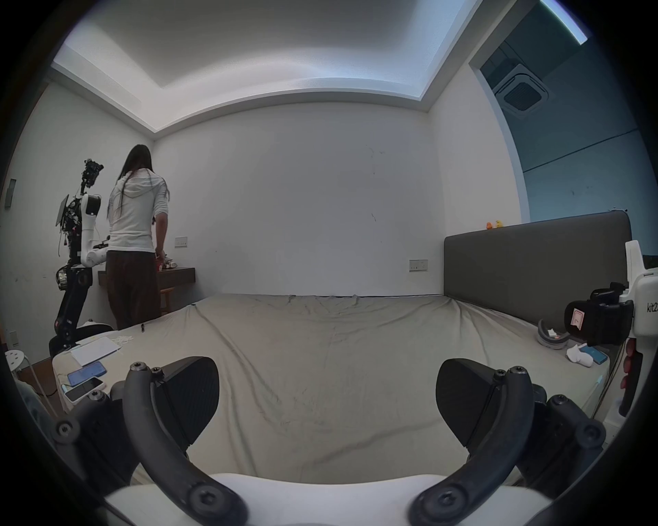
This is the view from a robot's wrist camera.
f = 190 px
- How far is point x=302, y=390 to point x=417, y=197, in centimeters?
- 163.4 centimeters
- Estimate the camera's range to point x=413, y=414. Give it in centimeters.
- 30.9 centimeters
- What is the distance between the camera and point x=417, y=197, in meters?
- 1.516 meters
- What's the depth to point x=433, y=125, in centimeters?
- 145.5 centimeters
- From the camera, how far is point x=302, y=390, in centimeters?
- 42.2 centimeters
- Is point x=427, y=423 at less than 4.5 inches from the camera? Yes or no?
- No
